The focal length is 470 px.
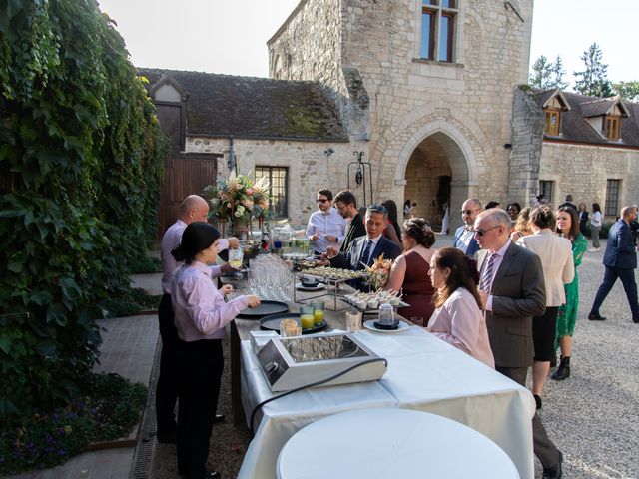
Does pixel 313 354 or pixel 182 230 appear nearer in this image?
pixel 313 354

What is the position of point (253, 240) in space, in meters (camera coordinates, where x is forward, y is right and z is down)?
(6.00, -0.84, 0.02)

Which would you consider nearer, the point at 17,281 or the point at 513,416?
the point at 513,416

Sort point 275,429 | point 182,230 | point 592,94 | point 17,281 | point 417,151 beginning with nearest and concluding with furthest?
point 275,429, point 17,281, point 182,230, point 417,151, point 592,94

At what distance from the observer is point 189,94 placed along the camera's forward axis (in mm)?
14656

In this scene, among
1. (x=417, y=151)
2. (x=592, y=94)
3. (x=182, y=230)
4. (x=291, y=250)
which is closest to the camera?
(x=182, y=230)

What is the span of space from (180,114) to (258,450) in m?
13.4

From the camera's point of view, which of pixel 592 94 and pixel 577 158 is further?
pixel 592 94

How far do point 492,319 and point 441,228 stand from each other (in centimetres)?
1851

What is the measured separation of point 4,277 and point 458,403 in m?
2.78

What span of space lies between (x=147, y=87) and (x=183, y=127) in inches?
74.3

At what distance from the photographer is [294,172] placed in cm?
1485

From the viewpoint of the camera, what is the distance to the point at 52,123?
3.09 metres

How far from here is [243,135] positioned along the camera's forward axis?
14.1 m

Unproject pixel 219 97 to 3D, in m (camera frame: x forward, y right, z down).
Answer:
(15.63, -3.32, -4.71)

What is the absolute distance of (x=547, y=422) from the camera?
4.02m

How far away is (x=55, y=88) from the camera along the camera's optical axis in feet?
10.3

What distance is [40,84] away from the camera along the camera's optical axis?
10.2 feet

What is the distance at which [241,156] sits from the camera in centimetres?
1420

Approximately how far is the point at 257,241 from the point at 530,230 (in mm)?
3184

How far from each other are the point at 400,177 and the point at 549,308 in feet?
41.2

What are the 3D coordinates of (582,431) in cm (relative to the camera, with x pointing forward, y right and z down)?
(388, 216, 158)

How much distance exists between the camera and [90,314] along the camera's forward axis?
3695 mm
